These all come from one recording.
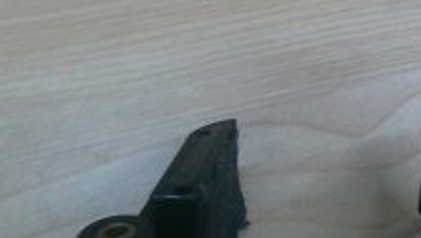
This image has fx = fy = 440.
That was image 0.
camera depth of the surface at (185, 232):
7 centimetres
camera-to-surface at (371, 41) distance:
13 centimetres
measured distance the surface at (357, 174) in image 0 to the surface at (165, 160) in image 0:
5 centimetres
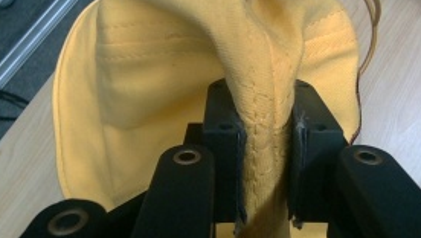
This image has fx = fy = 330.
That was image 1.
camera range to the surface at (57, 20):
127 centimetres
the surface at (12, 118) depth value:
119 centimetres
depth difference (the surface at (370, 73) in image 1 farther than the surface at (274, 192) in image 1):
36 centimetres
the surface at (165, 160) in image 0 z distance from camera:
12 centimetres
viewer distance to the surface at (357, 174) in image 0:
11 centimetres
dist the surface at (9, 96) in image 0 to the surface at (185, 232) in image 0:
8 centimetres
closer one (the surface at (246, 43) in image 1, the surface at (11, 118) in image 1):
the surface at (246, 43) in image 1
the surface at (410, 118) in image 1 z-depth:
42 centimetres
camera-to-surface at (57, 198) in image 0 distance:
11 centimetres
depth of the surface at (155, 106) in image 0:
12 centimetres
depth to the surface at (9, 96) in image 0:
13 centimetres
